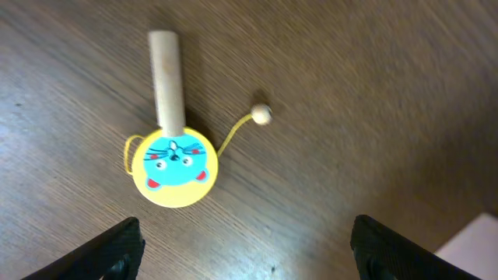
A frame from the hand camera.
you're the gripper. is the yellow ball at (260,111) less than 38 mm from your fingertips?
no
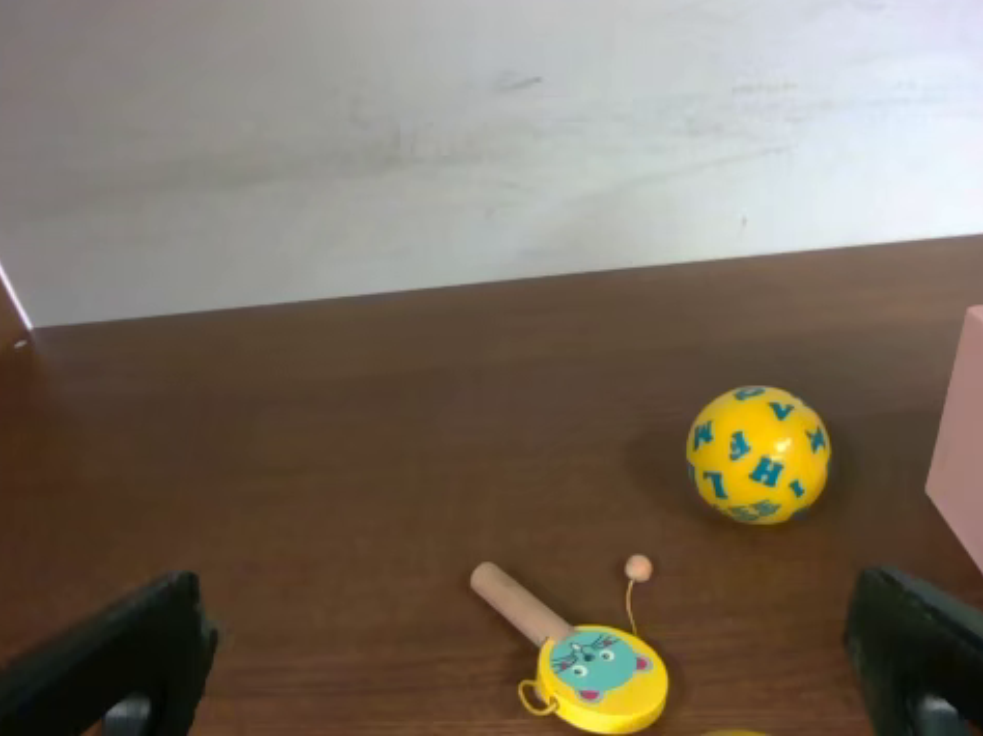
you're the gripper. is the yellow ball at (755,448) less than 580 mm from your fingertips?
yes
